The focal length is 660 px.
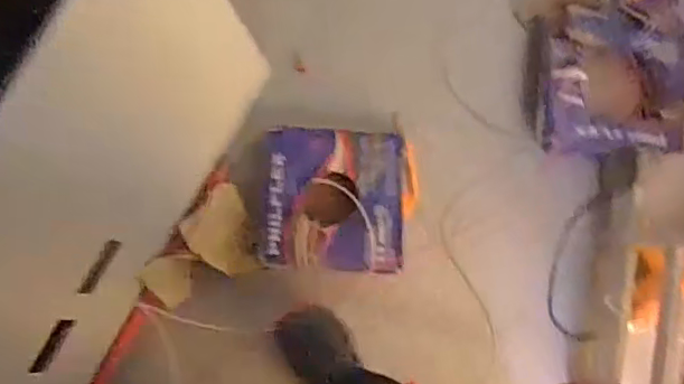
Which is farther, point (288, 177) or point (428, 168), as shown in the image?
point (428, 168)

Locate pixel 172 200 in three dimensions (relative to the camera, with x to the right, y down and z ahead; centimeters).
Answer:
(-32.2, 1.7, 126.5)

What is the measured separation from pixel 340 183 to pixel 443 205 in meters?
0.257

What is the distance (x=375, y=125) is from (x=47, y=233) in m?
0.679

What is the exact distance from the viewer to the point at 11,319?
1061mm

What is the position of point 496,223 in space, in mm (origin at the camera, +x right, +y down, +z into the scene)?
(328, 67, 1410)

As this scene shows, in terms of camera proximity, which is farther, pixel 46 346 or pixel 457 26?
pixel 457 26

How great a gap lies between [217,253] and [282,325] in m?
0.189

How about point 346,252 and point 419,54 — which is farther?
point 419,54

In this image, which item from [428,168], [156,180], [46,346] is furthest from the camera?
[428,168]

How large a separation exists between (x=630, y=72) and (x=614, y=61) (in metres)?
0.044

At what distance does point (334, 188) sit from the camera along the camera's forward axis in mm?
1276

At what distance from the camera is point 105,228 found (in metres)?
1.174

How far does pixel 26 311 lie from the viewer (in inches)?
42.81

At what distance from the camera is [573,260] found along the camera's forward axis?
139.3cm

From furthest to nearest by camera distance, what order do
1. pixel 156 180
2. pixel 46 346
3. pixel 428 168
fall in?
1. pixel 428 168
2. pixel 156 180
3. pixel 46 346

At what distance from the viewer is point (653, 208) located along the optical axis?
4.536 ft

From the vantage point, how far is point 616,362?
1.360 m

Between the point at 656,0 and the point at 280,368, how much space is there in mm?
1122

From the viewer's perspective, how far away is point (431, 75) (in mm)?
1418

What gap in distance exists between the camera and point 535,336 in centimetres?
140.3

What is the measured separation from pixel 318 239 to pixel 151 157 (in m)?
0.344

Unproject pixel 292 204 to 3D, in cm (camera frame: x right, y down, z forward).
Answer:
(-9.5, 2.4, 127.7)
